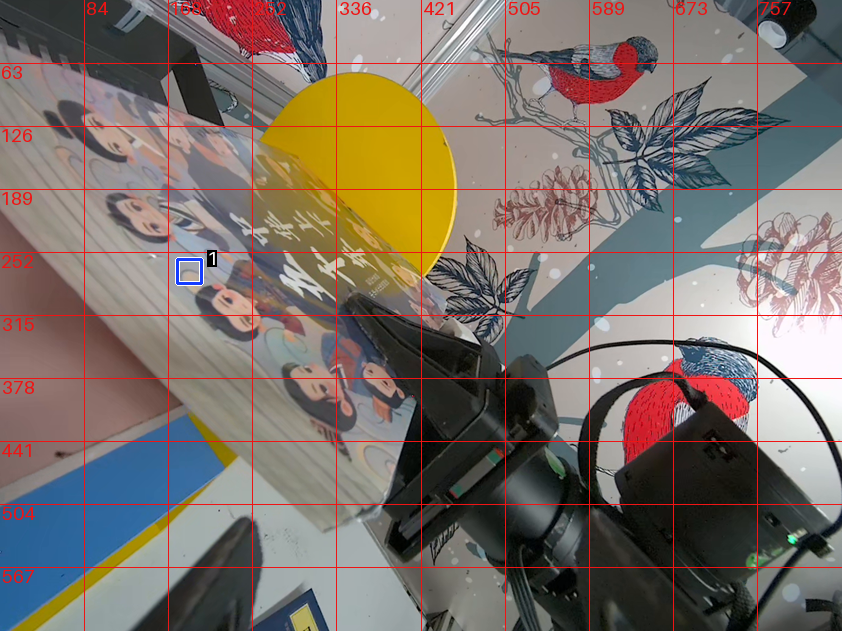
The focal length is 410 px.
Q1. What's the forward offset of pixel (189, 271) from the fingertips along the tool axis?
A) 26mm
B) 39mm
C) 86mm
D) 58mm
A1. D

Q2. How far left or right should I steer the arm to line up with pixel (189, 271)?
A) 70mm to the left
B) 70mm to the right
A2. A

